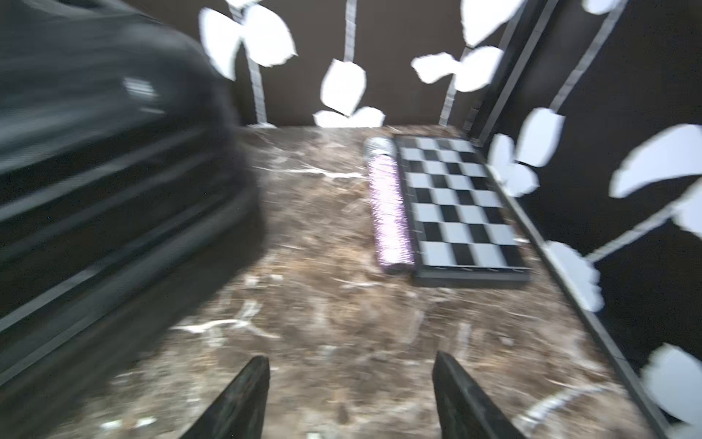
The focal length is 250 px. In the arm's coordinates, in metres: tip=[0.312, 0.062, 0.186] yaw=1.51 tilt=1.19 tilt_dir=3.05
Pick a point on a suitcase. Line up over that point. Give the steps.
Suitcase: at (95, 170)
Spot straight below the gripper: (336, 418)
Gap right in the picture ≈ -0.155 m
Gap up in the picture ≈ 0.096 m
Picture right, in the arm's axes = (cos(yaw), sin(yaw)) = (cos(1.51), sin(1.51)) = (0.061, 0.998)
Picture up, in the arm's axes = (-sin(yaw), cos(yaw)) = (-0.998, 0.061)
Move = gap right * picture right + gap up * picture up = -0.155 * (0.061, 0.998) + 0.096 * (-0.998, 0.061) = (-0.105, -0.149) m
Goal = tip + move = (0.312, 0.062) + (-0.105, -0.149) = (0.207, -0.087) m
Distance to move = sqrt((-0.105)^2 + (-0.149)^2) = 0.182 m
Lined up already (within 0.02 m)? 0.182 >= 0.02, so no
